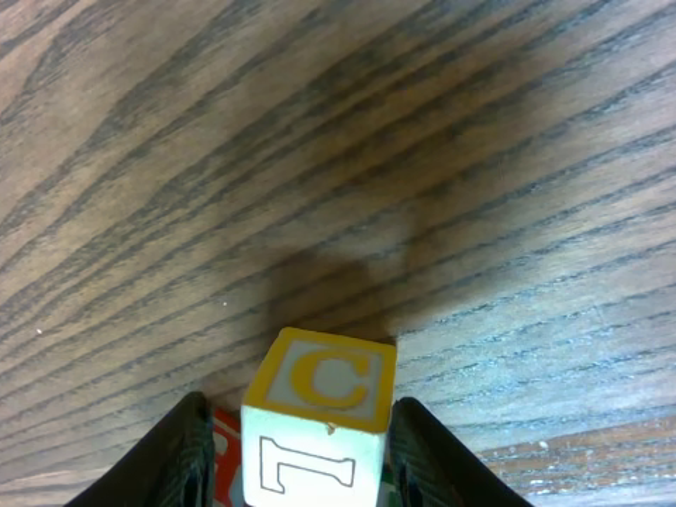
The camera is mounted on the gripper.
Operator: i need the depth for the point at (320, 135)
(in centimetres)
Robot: About 9.6cm
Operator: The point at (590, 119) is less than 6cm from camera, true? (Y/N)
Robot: N
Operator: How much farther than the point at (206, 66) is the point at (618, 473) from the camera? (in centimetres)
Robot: About 2.1cm
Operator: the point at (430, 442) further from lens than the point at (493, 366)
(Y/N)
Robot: N
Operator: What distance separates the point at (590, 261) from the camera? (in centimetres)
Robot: About 9.6cm
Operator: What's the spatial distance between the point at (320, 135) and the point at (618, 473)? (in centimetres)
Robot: About 10.9cm
